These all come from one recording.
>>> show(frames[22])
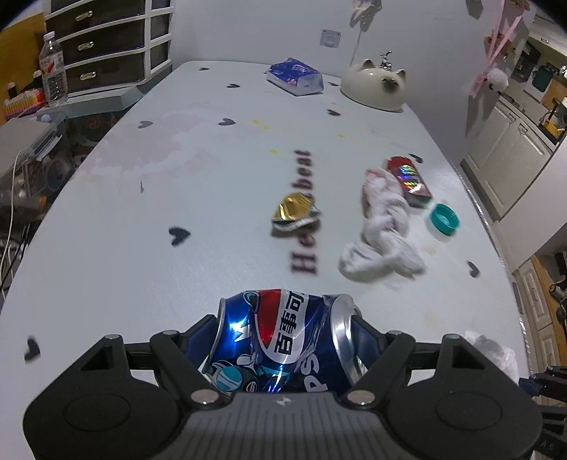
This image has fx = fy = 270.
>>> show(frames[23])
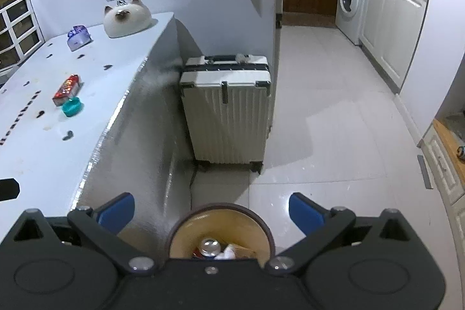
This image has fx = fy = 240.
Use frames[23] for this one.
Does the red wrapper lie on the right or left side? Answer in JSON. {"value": "left"}
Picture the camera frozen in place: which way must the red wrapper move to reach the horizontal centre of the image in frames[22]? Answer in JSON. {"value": "left"}
